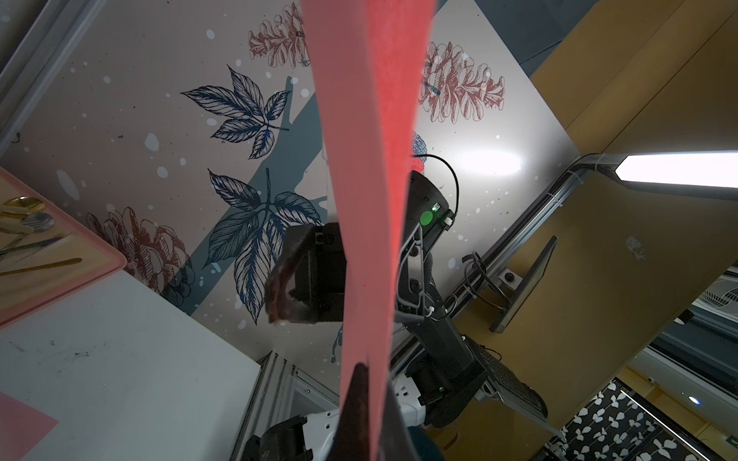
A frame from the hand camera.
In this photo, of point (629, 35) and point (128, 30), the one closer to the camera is point (128, 30).
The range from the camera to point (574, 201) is 774mm.
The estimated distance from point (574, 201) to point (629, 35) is 625mm.
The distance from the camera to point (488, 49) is 603mm.
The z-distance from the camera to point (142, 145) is 566mm.
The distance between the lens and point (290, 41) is 555mm.
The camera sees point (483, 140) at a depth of 649mm.
